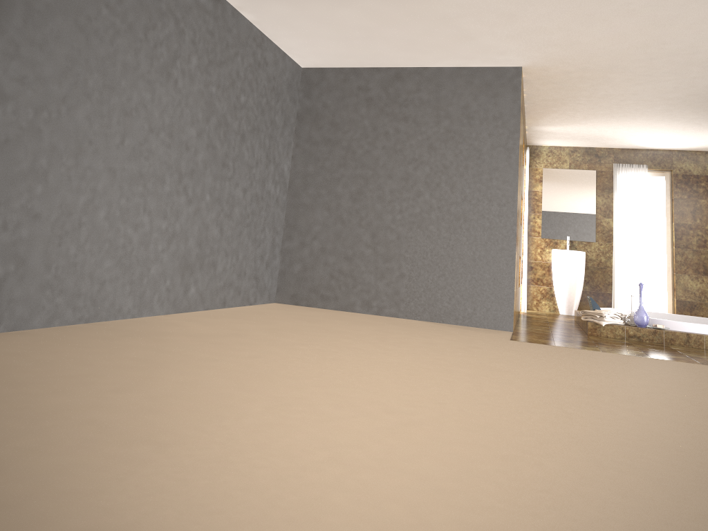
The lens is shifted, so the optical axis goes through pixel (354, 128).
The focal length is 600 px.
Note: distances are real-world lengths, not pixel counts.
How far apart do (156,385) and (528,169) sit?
703 cm

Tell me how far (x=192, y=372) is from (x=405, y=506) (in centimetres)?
140

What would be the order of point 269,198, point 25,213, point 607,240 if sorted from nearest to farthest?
1. point 25,213
2. point 269,198
3. point 607,240

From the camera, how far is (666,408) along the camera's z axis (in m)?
2.61

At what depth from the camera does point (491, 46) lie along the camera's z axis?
17.8 feet

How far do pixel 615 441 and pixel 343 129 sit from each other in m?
4.50

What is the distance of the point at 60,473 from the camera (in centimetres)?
131

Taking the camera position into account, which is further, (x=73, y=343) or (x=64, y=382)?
(x=73, y=343)

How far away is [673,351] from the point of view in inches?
196

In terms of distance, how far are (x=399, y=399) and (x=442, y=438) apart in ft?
1.56

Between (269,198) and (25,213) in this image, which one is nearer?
(25,213)

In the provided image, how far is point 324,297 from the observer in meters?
5.91

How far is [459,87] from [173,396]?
450 cm

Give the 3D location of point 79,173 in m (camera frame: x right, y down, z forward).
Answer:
(-1.57, 0.26, 3.42)

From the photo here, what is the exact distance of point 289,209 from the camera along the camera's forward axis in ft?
20.4

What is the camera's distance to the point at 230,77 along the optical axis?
16.6 feet

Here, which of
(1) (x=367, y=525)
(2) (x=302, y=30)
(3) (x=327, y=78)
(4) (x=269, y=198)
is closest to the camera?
(1) (x=367, y=525)

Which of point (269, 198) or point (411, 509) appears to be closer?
point (411, 509)

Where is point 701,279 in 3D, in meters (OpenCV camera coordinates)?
(4.85, 2.12, 8.35)

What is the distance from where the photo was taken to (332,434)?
5.85 feet

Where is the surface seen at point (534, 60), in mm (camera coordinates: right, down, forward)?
(1713, -642, 5682)

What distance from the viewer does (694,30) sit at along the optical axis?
15.4 ft

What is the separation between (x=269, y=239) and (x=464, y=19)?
2816 mm
